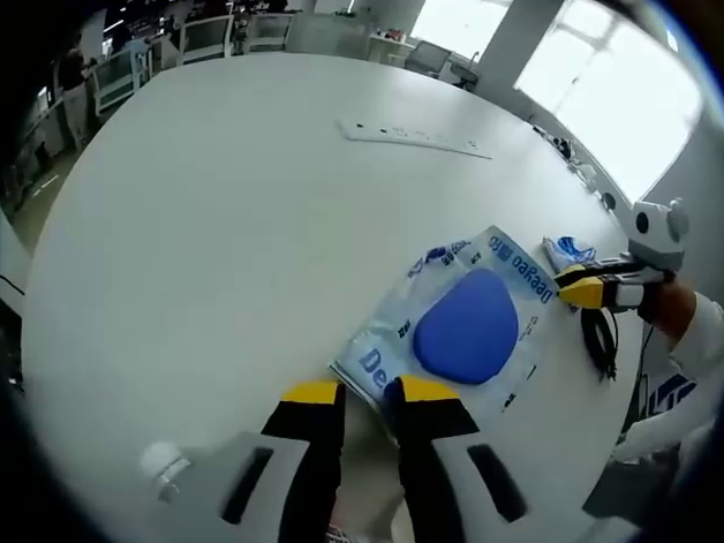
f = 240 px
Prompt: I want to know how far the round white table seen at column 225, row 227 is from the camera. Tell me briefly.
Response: Depth: 164 mm.

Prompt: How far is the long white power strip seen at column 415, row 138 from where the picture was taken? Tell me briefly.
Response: Around 315 mm.

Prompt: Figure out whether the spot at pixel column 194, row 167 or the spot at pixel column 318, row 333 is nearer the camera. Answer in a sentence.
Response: The nearer one is the spot at pixel column 318, row 333.

